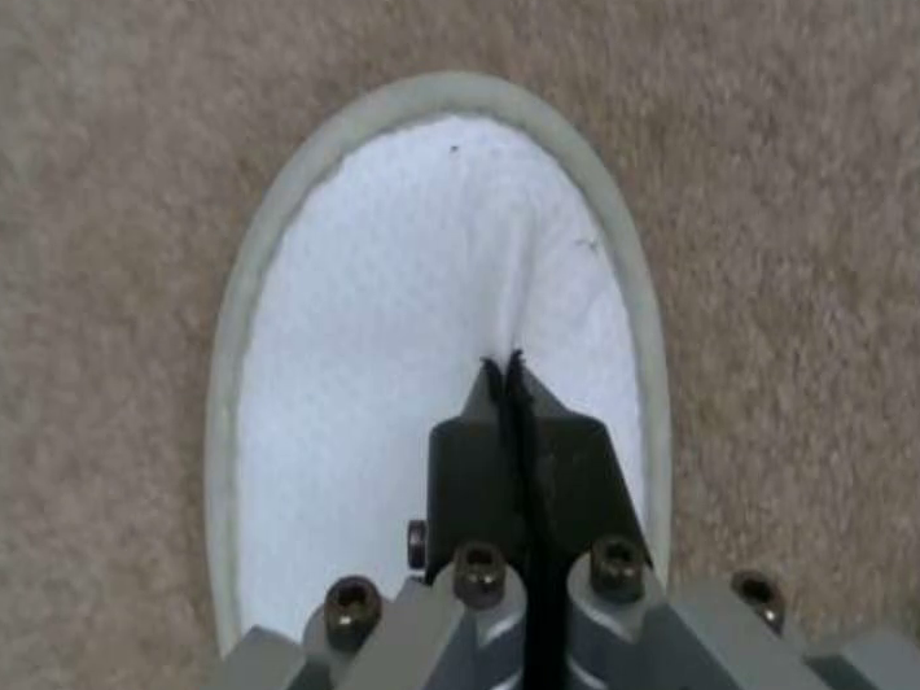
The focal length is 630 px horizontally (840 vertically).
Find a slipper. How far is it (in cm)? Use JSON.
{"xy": [446, 228], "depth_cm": 15.0}
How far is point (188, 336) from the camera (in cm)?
16.6
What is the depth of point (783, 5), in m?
0.15
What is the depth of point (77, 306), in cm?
16.4
